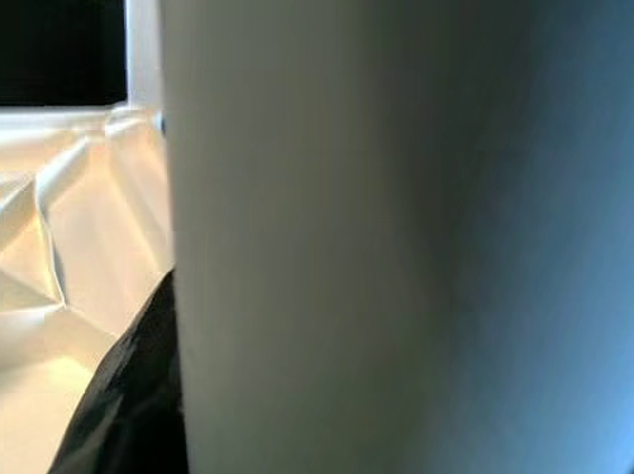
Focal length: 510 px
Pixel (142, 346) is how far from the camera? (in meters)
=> 0.07
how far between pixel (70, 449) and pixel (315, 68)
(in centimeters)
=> 5
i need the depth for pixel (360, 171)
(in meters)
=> 0.05
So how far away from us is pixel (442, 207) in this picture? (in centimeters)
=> 5
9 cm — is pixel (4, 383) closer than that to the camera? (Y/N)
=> N
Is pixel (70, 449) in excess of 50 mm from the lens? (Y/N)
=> Y
